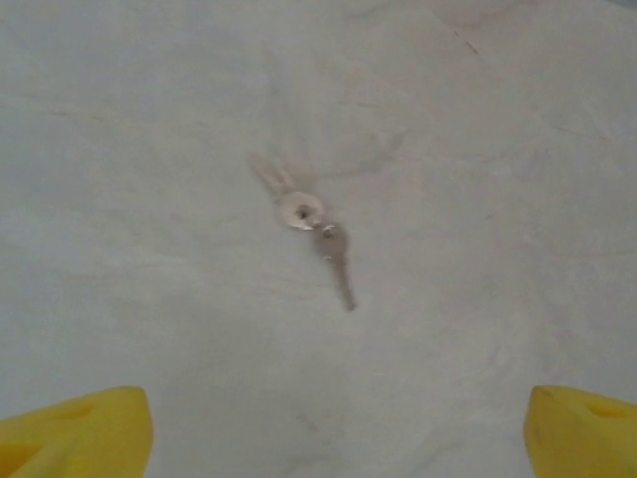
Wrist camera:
Q: Can you estimate how far the surface at (363,336) is from the surface at (310,321)?
A) 2.4 cm B) 1.3 cm
A: A)
Q: What's the z-distance of the surface at (173,464) from the camera?
A) 10.8 cm B) 34.7 cm C) 19.4 cm
A: C)
Q: Where along the depth axis is the surface at (363,336), counting from the camera?
A) 21.5 cm B) 14.7 cm
A: A)
